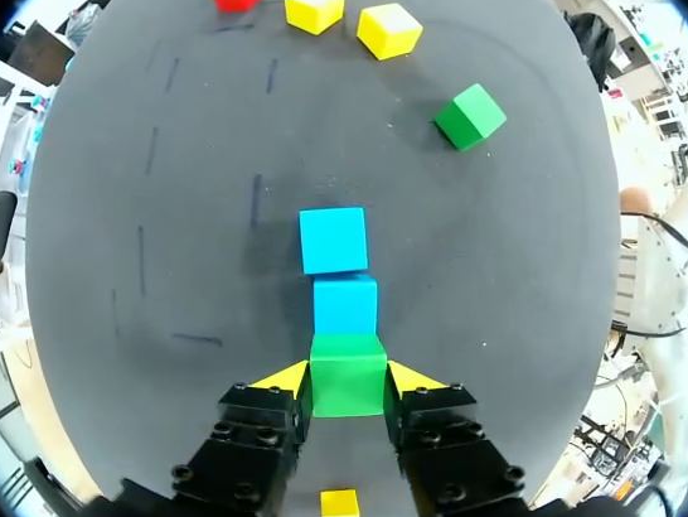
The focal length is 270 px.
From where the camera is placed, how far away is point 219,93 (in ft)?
0.460

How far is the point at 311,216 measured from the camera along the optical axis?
0.121 metres

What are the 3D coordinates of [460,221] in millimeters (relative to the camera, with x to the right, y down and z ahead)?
(75, -24, 158)

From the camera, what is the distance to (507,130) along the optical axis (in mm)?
159

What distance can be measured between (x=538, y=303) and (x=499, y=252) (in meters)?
0.062

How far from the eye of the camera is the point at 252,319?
15.0 centimetres

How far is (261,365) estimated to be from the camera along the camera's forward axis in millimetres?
151

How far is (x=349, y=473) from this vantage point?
16.1 centimetres

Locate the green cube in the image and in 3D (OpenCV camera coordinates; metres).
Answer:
[348,376], at (0.002, 0.046, 0.097)

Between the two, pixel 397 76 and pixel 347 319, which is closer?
pixel 347 319

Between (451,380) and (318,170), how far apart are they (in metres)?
0.166

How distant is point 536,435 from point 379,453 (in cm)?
18.5

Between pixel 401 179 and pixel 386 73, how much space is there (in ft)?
0.263

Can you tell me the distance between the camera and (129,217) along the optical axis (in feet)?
0.454

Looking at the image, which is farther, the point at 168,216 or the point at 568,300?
the point at 568,300

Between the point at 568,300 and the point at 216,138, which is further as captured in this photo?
the point at 568,300

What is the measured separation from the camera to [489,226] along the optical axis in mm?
161

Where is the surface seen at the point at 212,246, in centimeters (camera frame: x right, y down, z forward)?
(-7.9, -0.7, 14.6)
